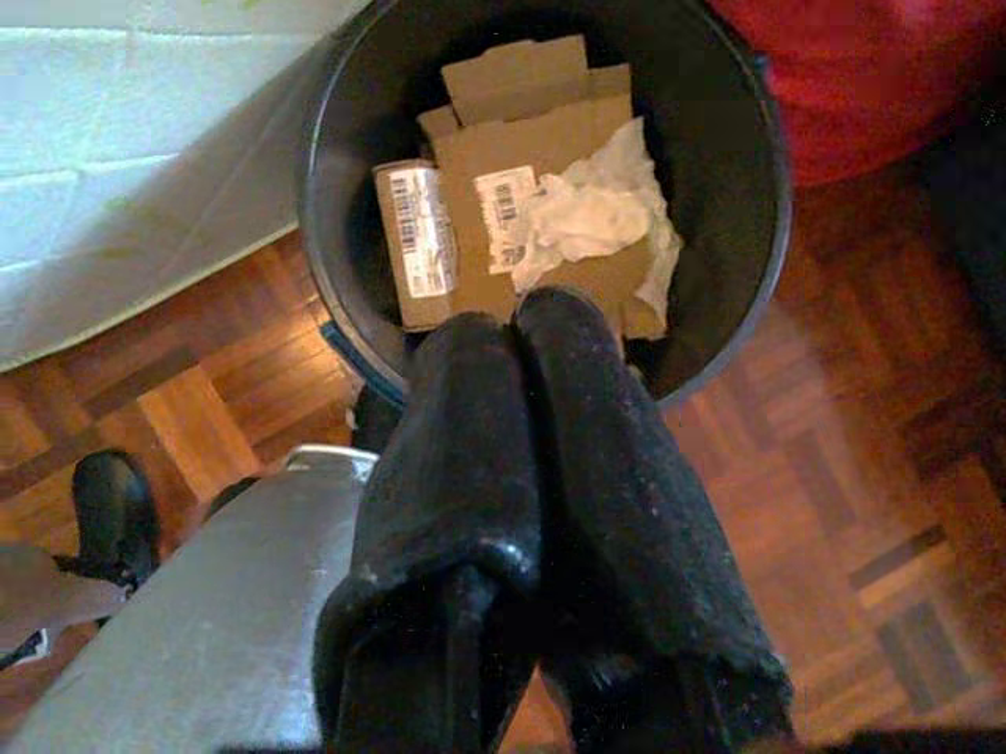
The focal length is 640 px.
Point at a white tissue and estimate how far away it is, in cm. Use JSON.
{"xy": [591, 211], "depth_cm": 44.9}
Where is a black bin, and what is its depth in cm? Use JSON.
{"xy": [731, 267], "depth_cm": 40.6}
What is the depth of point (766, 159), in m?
0.37
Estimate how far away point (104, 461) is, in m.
0.69
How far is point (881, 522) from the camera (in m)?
0.82
